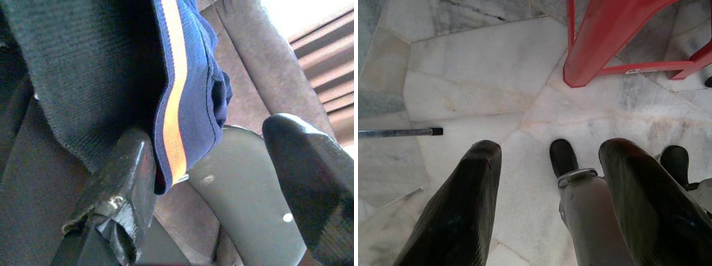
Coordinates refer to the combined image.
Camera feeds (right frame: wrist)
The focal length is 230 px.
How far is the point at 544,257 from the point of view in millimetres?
683

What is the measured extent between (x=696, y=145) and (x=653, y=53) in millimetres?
291

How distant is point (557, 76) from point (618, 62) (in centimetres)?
17.5

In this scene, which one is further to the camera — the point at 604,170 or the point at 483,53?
the point at 483,53

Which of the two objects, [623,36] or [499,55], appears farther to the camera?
[499,55]

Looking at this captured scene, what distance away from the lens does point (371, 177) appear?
708 millimetres

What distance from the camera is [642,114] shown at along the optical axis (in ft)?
2.117

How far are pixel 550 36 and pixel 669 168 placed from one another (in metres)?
0.499

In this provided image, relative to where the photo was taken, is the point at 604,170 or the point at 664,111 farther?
the point at 664,111

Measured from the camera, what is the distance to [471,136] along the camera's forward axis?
0.680m

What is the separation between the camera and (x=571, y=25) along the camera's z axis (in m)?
0.560

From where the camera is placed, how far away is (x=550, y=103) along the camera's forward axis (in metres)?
0.658

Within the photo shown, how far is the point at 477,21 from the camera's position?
66.3 centimetres

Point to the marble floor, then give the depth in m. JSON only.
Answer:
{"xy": [469, 83], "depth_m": 0.674}

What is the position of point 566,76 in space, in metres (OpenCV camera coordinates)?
(0.083, -0.149, 0.608)

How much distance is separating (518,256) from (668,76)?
688 millimetres

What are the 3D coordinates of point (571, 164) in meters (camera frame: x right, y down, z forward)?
(0.096, 0.088, 0.619)

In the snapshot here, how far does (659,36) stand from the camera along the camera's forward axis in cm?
62.7
